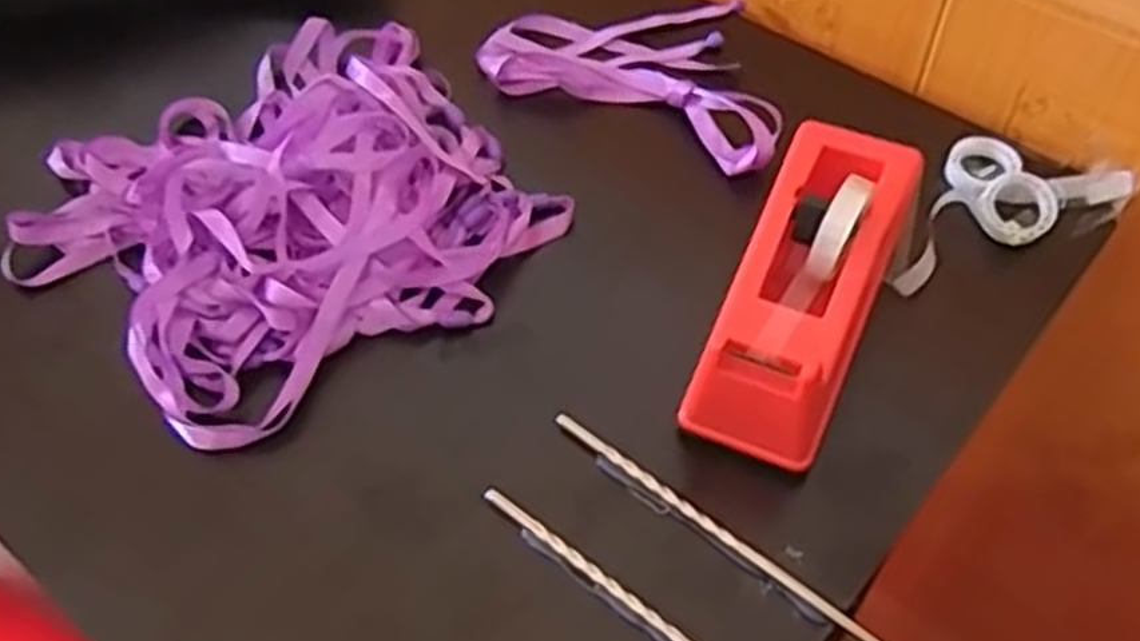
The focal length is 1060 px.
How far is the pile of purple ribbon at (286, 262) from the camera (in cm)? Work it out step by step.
Endpoints: (0, 274), (419, 54)
Physical span ≈ 24.7 cm
Apparent span = √((419 - 0)² + (274 - 54)²) = 473 px
Depth = focal length · physical span / apparent span = 1060 · 24.7 / 473 = 55.4 cm
